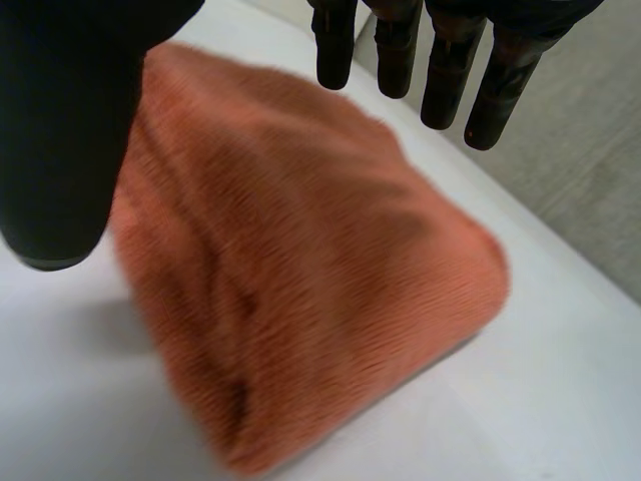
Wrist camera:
<question>From this vantage point, how far off is the point at [43, 291]? [inches]</question>
<answer>about 5.6 inches</answer>
<question>How far into the scene is the point at [521, 109], counting from the camera? [inches]</question>
<answer>about 26.6 inches</answer>
<question>Please determine how far apart the point at [279, 20] and the point at [443, 386] are. [inches]</question>
<answer>about 30.4 inches</answer>
